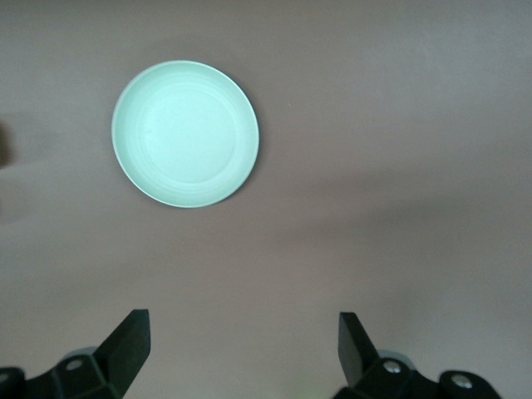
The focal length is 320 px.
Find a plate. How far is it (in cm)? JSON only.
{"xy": [185, 128], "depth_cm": 52.2}
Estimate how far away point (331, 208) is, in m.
0.57
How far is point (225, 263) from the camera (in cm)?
57.7
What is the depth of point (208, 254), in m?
0.57
